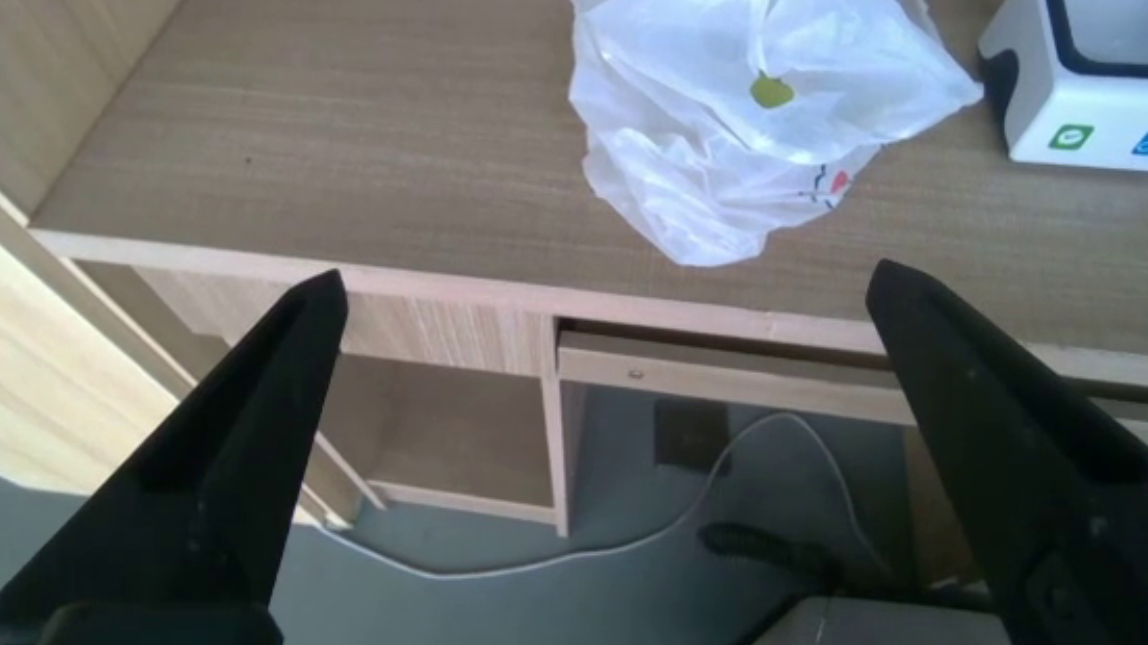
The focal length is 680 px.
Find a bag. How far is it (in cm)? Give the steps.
Position in the image: (760, 67)
Edge pixels: (570, 98), (978, 98)
Apparent size = 978 − 570 = 408 px
Physical size ≈ 19.1 cm
Distance = focal length × physical size ÷ apparent size = 680 × 19.1 ÷ 408 = 31.8 cm
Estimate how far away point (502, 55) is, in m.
0.460
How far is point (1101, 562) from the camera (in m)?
0.073
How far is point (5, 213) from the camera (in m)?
0.389
